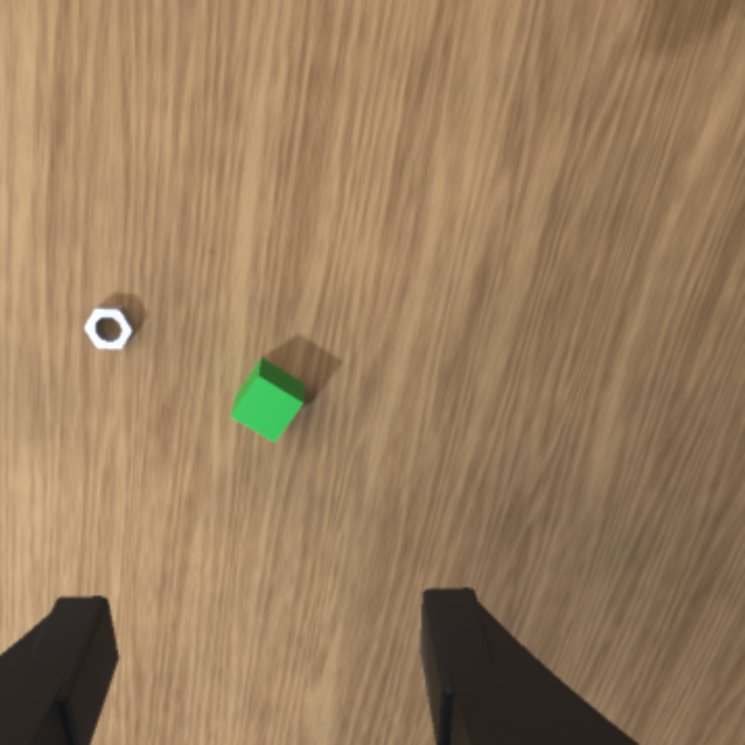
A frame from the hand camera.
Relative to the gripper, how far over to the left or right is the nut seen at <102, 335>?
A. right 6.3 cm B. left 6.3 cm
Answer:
B.
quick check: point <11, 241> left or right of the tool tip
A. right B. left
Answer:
B.
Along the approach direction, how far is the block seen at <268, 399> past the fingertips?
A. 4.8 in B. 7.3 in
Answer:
A.
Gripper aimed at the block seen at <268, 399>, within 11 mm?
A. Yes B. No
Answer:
B.
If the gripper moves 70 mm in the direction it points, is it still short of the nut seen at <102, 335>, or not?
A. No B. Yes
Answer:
B.
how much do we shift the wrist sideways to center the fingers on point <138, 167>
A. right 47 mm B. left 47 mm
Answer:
B.
